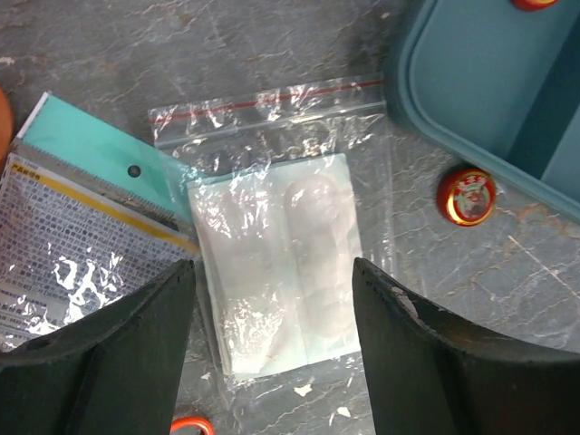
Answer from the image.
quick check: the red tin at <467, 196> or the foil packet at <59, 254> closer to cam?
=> the foil packet
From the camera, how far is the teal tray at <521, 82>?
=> 6.9 inches
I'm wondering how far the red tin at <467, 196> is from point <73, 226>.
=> 6.4 inches
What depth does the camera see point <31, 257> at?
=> 5.6 inches
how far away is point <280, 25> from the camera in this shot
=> 5.9 inches
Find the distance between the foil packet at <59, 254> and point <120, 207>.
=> 1.1 inches
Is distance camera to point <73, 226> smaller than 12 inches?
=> yes
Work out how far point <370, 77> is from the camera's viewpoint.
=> 6.4 inches
